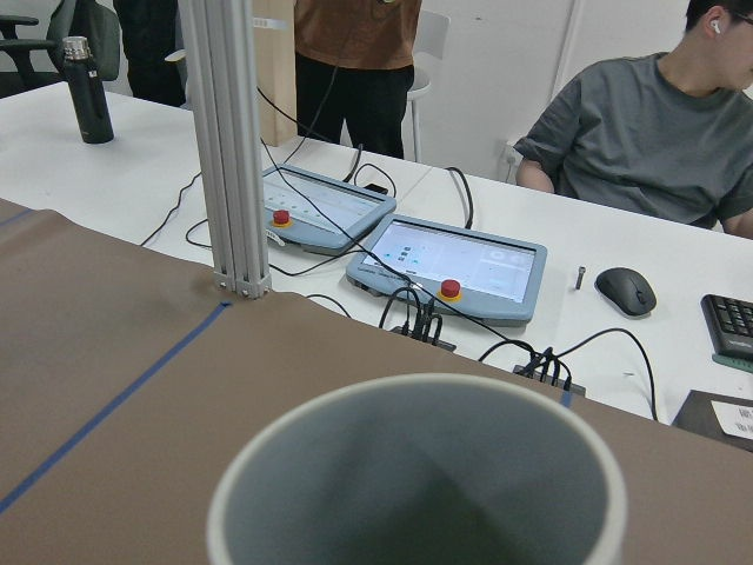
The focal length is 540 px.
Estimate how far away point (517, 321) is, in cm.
79.9
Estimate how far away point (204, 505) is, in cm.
45.3
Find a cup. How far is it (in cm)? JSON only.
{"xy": [412, 470], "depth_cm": 18.1}
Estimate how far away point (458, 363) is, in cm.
60.3
